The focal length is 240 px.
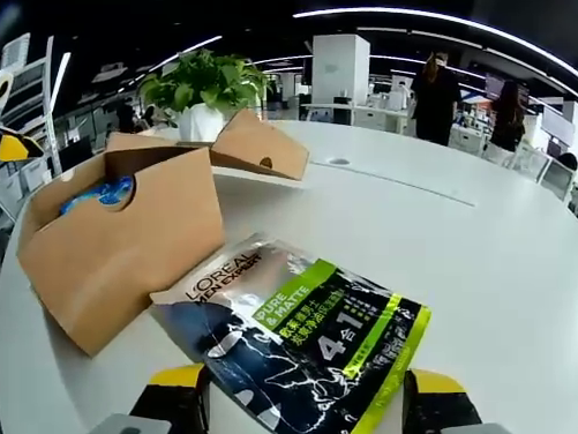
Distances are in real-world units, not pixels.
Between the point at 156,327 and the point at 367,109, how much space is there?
3370 millimetres

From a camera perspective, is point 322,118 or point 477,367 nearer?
point 477,367

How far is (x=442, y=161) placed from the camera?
527mm

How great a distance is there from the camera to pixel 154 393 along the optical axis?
64mm

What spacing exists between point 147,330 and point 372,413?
14.8cm

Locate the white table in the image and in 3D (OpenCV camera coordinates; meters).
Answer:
(504,260), at (0.227, 0.035, 0.180)

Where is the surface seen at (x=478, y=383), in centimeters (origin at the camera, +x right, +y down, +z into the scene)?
(10.9, 9.1, 8.3)

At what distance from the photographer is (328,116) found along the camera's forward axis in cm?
405.8

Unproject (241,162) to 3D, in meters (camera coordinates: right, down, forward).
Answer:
(-0.044, -0.052, 0.221)

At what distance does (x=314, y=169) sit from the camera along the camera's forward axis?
40.9 centimetres

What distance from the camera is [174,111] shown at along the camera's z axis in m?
0.608

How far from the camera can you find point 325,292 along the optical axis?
0.157 m

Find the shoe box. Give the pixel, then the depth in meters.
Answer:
[119,241], 0.125 meters

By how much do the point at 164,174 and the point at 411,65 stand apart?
7228 millimetres

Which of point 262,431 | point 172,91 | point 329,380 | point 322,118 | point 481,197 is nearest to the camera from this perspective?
point 262,431

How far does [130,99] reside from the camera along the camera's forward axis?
4820 millimetres

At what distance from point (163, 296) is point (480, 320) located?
23.6cm

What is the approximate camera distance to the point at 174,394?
0.214 feet

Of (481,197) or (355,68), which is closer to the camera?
(481,197)
